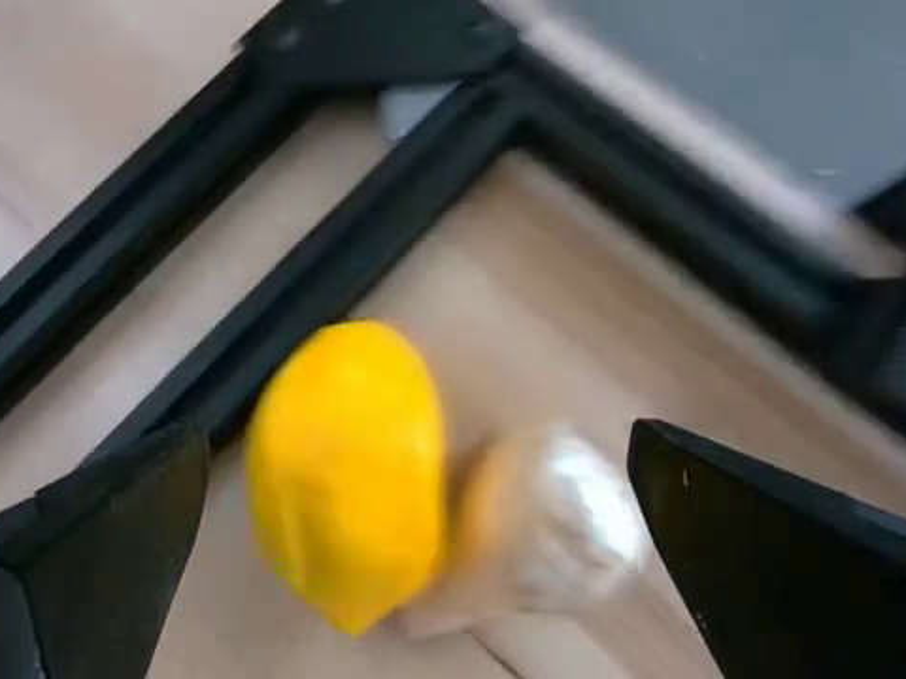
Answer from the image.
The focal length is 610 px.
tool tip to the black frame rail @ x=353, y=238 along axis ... 70mm
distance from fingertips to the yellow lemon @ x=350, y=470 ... 24mm
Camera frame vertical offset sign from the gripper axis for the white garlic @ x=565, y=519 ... Down
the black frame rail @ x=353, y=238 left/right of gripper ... Left
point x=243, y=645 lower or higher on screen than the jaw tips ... Lower
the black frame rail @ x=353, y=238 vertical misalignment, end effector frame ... Up by 26mm
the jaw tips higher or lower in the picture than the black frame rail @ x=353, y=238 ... Lower
